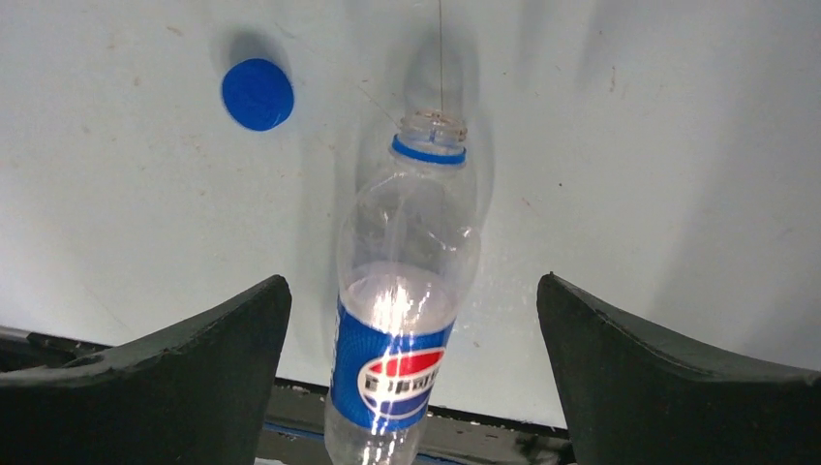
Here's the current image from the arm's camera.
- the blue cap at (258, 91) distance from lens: 0.185 m
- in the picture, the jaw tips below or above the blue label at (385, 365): above
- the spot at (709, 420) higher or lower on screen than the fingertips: lower
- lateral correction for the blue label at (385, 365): left
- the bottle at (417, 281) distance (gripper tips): 0.036 m
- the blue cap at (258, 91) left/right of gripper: left
